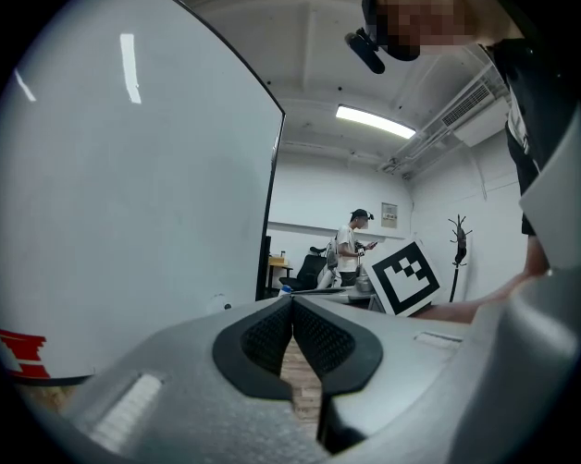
Depth of the spot at x=315, y=240 from the viewer in m? Format: JSON
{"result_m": 2.85}
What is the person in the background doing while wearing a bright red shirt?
The person's shirt is white, not red, and they are looking at something held in their hand.
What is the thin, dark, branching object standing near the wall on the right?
A coat rack
The spot at x=294, y=179 and the spot at x=186, y=298: which one is nearer to the camera? Format: JSON
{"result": "spot at x=186, y=298"}
Estimate how far the person at x=347, y=250 lies from the spot at x=315, y=240 in the physical scene. Report lengths in m. Format: JSON
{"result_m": 1.18}
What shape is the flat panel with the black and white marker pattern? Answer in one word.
Square
